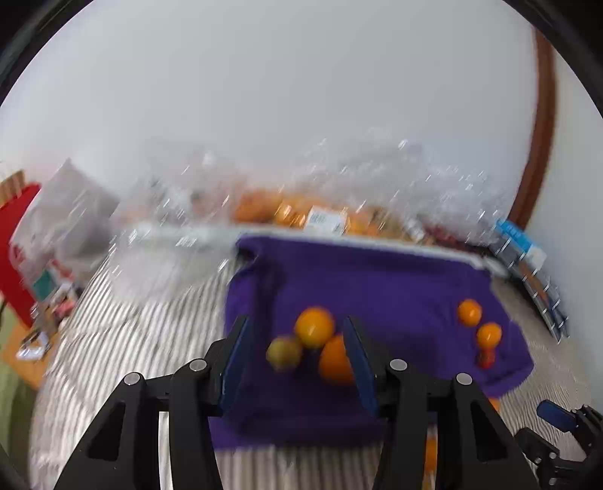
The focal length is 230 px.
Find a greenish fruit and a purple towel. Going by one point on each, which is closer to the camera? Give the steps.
Greenish fruit: pixel (285, 352), depth ≈ 16.8 cm
Purple towel: pixel (377, 279), depth ≈ 28.2 cm
Compare the depths: 16.8 < 28.2
Closer to the camera: greenish fruit
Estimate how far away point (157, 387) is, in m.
0.064
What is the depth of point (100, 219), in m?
0.311
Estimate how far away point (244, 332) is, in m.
0.102
